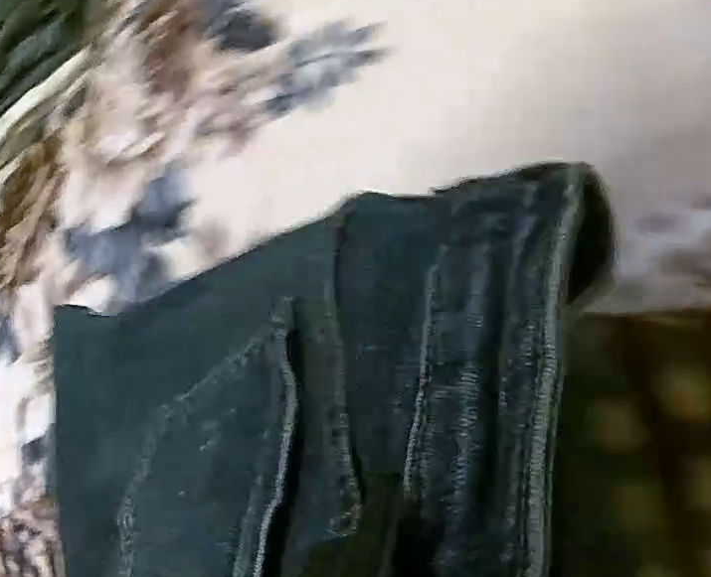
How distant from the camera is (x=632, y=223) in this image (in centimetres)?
22.0

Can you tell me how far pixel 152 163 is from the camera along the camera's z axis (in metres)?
0.412

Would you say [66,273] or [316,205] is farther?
[66,273]

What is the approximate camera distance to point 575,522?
8.7 cm

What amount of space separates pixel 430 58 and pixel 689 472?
8.98 inches

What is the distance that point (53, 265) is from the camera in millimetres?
467

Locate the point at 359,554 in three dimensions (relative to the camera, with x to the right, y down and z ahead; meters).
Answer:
(0.000, 0.040, 0.087)

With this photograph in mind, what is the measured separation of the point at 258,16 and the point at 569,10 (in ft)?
0.711

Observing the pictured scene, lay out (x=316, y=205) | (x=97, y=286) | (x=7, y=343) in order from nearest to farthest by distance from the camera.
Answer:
(x=316, y=205), (x=97, y=286), (x=7, y=343)

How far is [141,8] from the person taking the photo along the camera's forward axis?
492 mm

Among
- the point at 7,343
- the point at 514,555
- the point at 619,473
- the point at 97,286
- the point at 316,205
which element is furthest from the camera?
the point at 7,343

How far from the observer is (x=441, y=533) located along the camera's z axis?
0.311 feet

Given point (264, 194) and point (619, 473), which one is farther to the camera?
point (264, 194)

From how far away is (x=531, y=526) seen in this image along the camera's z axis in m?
0.085

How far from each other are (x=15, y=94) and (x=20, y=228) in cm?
14.3

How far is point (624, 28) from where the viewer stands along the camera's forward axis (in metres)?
0.239

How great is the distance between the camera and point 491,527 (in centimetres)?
9.0

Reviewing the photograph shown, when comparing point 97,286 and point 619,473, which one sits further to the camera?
point 97,286

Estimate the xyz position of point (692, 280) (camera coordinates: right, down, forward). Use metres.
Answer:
(0.124, -0.004, 0.202)

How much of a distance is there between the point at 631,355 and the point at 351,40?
9.09 inches

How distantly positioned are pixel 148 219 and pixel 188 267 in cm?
6.2

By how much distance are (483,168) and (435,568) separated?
20.4 centimetres

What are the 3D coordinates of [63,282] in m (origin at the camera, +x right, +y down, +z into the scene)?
(-0.235, -0.008, 0.451)
